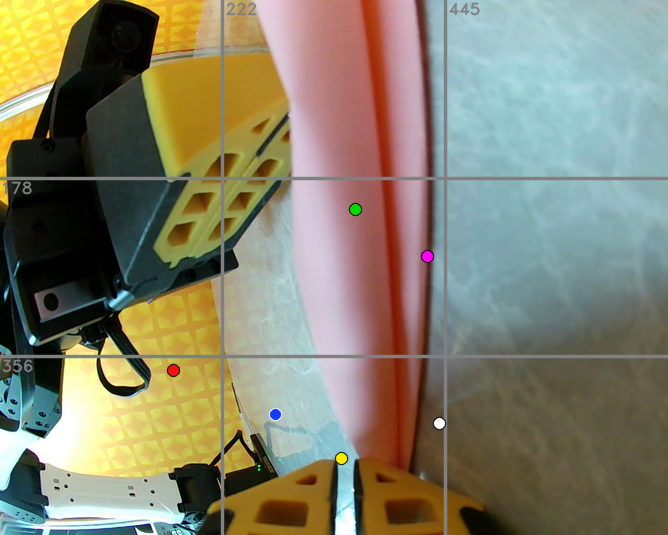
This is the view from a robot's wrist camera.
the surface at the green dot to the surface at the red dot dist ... 71.2 centimeters.
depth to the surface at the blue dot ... 26.1 centimeters.
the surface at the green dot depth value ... 6.6 centimeters.
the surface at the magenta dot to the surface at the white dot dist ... 3.6 centimeters.
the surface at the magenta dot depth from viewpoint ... 6.5 centimeters.
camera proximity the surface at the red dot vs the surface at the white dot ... The surface at the white dot.
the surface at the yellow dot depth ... 13.8 centimeters.
